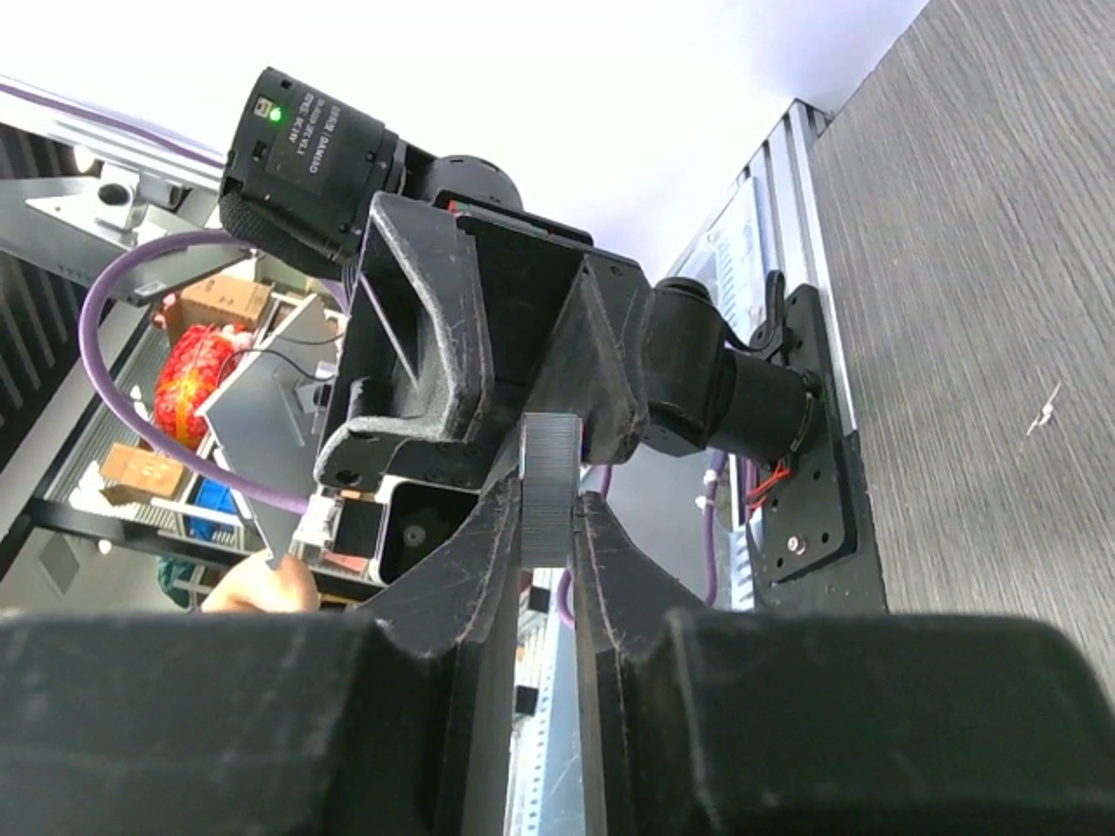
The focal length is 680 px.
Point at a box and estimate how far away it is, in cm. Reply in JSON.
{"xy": [145, 471], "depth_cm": 330.1}
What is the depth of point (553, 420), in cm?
14.9
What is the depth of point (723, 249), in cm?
63.0
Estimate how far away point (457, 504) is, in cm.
27.3
